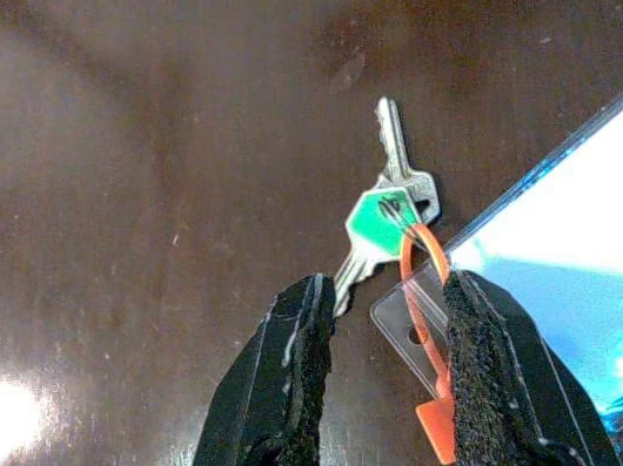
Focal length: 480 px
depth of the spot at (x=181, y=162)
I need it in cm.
Roughly 17.3 centimeters
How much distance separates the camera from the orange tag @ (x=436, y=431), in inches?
Roughly 4.5 inches
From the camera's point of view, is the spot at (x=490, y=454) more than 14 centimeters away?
No
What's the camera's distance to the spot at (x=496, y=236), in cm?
Roughly 12.8 centimeters
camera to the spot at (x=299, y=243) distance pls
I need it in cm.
Roughly 14.7 centimeters
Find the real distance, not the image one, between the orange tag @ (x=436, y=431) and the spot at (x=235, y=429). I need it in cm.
Roughly 6.4 centimeters
